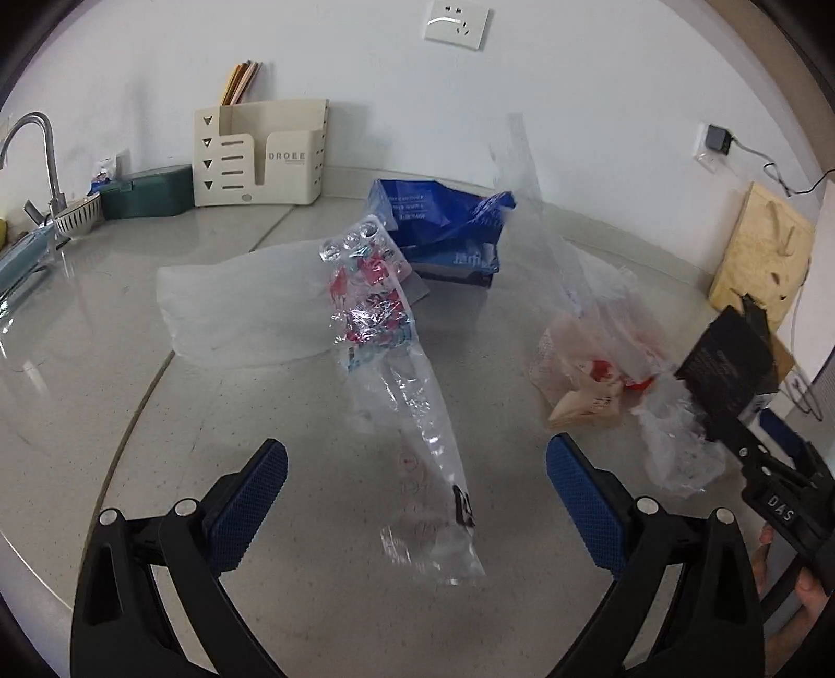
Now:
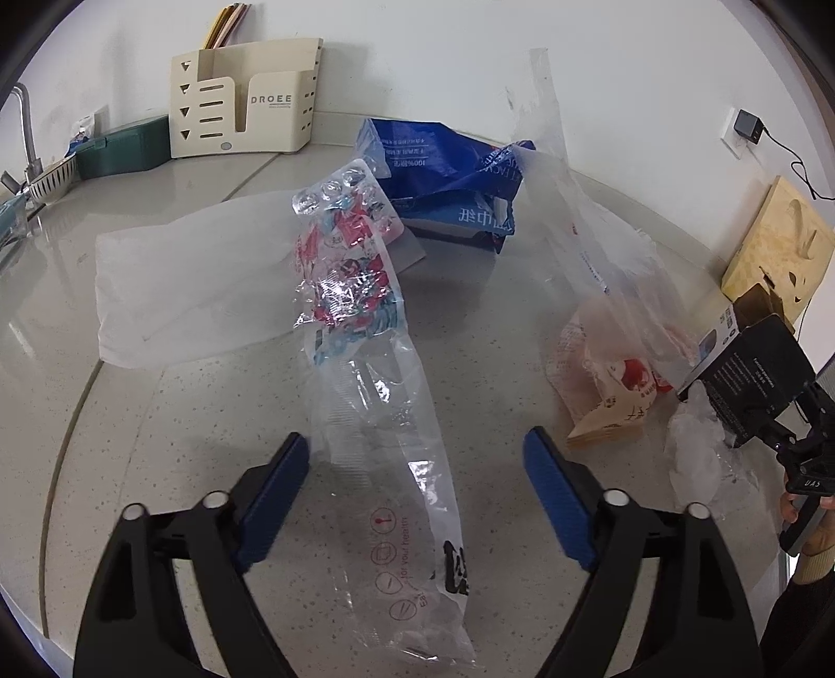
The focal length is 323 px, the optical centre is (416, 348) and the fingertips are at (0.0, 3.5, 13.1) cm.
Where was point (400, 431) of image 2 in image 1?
[417, 414]
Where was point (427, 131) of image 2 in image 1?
[425, 188]
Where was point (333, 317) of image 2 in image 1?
[362, 337]
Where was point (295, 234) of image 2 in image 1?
[326, 276]
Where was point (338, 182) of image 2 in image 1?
[356, 234]
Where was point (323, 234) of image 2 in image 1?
[349, 276]
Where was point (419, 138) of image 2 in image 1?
[418, 195]
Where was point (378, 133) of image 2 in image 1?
[386, 192]
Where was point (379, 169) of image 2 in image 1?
[388, 223]
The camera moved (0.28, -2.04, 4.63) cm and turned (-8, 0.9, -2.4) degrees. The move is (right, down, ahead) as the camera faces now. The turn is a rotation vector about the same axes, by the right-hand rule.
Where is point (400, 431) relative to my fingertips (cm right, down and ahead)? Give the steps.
Same point in image 1: (417, 414)
Lens distortion: small
With the camera's turn undone = (417, 414) rotated by (8, -0.9, 2.4) degrees = (410, 368)
Shift in y = 368 - 431 = -63 px
Pixels from centre = 368 - 348 = 20 px
Depth = (focal length * move down - pixels from centre * move ahead) / shift = (323 * (-2.04) - 20 * 4.63) / (-63) = (-658.92 - 92.6) / (-63) = -751.52 / (-63) = 11.9 cm
Right of the camera = (x - centre x) * depth / focal length = (400 - 416) * 11.9 / 323 = -0.6 cm
Down from the camera = (y - centre y) * depth / focal length = (431 - 348) * 11.9 / 323 = 3.1 cm
Offset = (right, down, depth) - fingertips = (-0.6, 3.1, 11.9) - (0.0, 3.5, 13.1) = (-0.6, -0.4, -1.2) cm
Would closing now pinch that exact spot? yes
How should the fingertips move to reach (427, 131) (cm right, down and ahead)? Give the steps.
Same point in image 1: (425, 188)
Lens distortion: too large to triangulate
Depth ~ 20.2 cm
Right of the camera ~ 0.8 cm
Down from the camera ~ -16.3 cm
Offset = (right, down, depth) - fingertips = (0.8, -16.3, 20.2) - (0.0, 3.5, 13.1) = (0.8, -19.8, 7.1) cm
Would closing now pinch that exact spot? no
